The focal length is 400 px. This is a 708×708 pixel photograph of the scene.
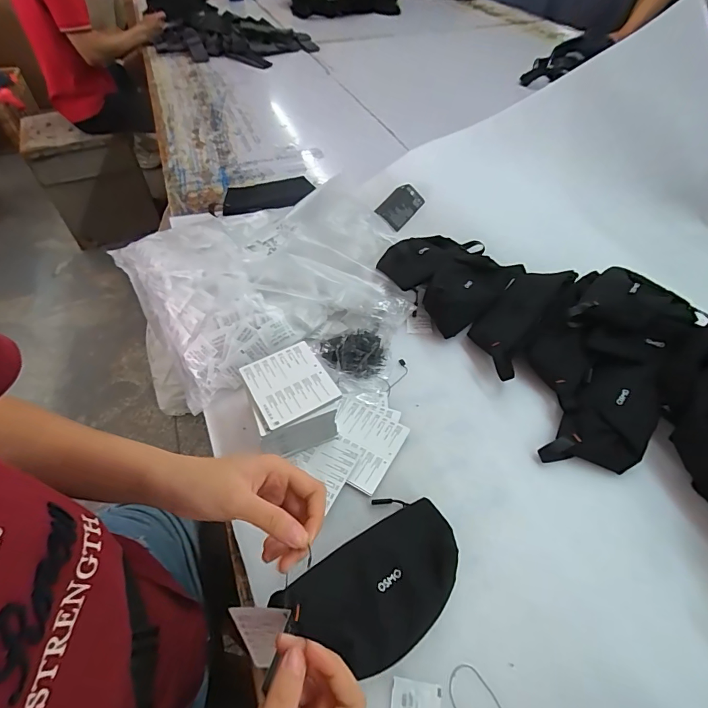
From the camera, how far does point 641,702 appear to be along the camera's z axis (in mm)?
353

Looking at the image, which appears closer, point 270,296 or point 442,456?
point 442,456

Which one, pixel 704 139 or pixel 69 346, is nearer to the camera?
pixel 704 139

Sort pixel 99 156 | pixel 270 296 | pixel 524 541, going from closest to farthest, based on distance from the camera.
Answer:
pixel 524 541, pixel 270 296, pixel 99 156

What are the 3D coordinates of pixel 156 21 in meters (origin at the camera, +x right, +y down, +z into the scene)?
(-0.808, -1.360, 1.638)

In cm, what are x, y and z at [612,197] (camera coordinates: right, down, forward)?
(65.1, -39.5, 100.8)

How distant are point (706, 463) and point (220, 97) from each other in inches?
59.46

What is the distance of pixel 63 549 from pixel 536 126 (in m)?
1.122

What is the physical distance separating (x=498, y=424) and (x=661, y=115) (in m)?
0.803

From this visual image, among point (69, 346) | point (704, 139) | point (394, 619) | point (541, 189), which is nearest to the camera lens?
point (394, 619)

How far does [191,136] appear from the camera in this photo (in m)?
1.078

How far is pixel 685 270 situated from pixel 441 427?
86.4 centimetres

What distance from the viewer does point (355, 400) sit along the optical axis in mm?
542

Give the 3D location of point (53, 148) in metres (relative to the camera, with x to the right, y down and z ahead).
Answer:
(-1.239, -0.847, 1.650)

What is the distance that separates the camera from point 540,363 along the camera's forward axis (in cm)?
56.3

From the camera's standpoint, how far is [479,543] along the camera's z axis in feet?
1.447

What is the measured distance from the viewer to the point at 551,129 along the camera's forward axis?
93.8cm

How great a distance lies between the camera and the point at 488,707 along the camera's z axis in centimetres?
34.8

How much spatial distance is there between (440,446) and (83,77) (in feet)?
6.379

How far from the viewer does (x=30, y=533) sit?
211 mm

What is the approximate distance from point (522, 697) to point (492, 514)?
0.523ft

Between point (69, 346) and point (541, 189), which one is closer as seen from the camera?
point (541, 189)

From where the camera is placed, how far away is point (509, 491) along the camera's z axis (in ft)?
1.563
